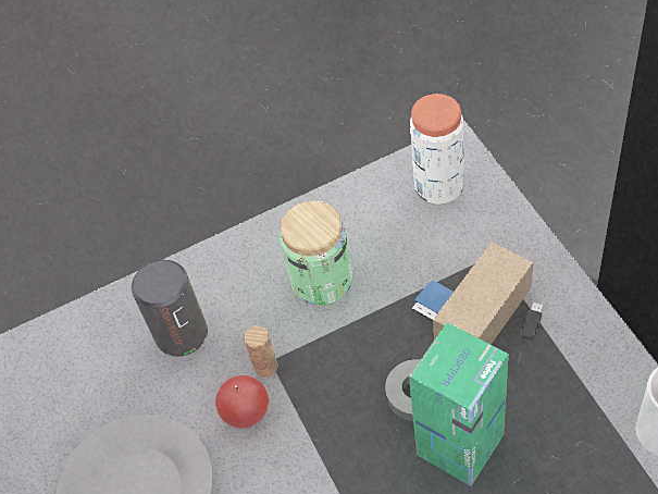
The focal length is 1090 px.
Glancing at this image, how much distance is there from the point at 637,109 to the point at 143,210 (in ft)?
3.707

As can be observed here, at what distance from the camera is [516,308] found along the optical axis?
4.346ft

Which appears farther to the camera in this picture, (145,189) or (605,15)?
(605,15)

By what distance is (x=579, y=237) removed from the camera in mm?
2212

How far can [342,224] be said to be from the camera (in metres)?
1.300

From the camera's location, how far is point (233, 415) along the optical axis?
4.067 ft

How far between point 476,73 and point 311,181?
0.475 meters

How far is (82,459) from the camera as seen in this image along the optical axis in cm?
126.6

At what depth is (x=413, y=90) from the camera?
8.164 feet

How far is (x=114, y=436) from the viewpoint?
1278 millimetres

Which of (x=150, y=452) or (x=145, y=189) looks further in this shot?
(x=145, y=189)

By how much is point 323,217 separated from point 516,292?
24.6 cm

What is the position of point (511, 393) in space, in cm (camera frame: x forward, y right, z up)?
(126.4, 21.3, -17.1)

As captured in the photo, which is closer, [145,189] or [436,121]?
[436,121]

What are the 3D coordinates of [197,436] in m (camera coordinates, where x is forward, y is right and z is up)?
(1.263, -0.152, -0.219)

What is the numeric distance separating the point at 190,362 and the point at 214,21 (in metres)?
1.522

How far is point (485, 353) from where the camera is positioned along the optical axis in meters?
1.082

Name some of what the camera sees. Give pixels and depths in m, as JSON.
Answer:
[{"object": "can", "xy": [170, 307], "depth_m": 1.250}, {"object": "jar", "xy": [437, 148], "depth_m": 1.333}, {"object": "USB stick", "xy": [532, 321], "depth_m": 1.305}, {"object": "plate", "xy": [136, 476], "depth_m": 1.255}]
